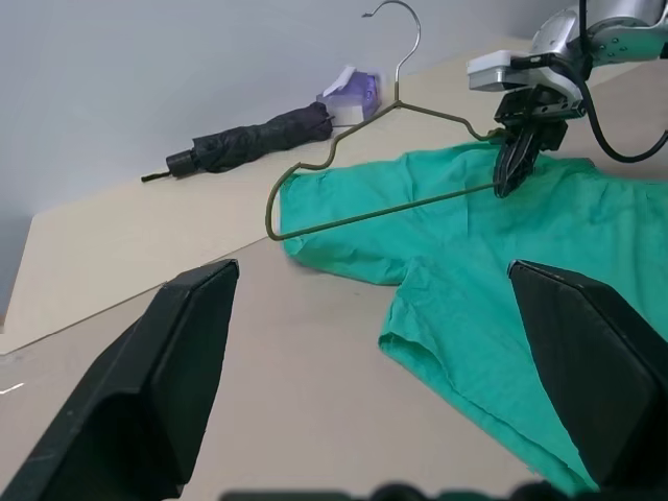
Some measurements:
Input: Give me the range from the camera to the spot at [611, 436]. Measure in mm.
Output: 68 mm
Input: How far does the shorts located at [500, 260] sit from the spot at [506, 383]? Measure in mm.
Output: 138 mm
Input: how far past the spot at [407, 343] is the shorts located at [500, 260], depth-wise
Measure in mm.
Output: 52 mm
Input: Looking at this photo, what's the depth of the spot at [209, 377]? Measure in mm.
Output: 83 mm
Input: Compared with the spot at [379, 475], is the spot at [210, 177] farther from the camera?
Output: yes
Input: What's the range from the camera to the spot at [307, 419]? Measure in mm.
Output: 314 mm
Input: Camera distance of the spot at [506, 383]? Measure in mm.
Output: 293 mm
